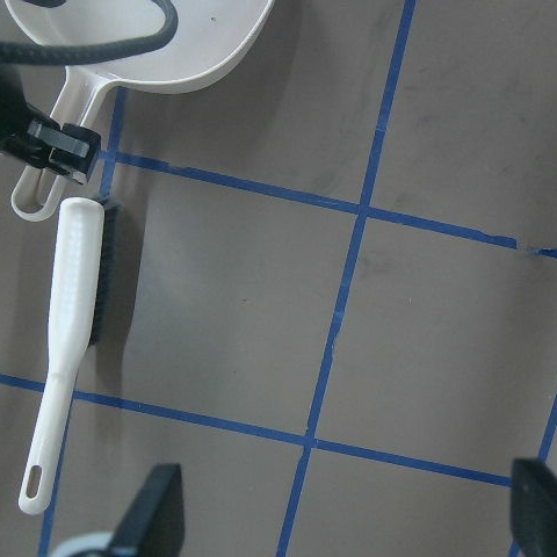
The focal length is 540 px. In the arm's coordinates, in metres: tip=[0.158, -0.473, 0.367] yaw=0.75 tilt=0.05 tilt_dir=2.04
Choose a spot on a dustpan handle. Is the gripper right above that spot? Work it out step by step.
Dustpan handle: at (84, 89)
Spot straight below the gripper: (312, 312)
Offset right in the image ≈ -0.187 m
Offset up in the image ≈ 0.200 m
Image right, in the arm's axes = (cos(yaw), sin(yaw)) = (cos(0.75), sin(0.75)) = (0.732, 0.682)
Image up, in the arm's axes = (-sin(yaw), cos(yaw)) = (-0.682, 0.732)
Move = offset right × image right + offset up × image up = -0.187 × (0.732, 0.682) + 0.200 × (-0.682, 0.732) = (-0.273, 0.019) m
Target = tip + move = (0.158, -0.473) + (-0.273, 0.019) = (-0.115, -0.454) m
Length of the move = √((-0.273)² + 0.019²) = 0.274 m
Lined up (within 0.02 m)? 0.274 ≥ 0.02, so no
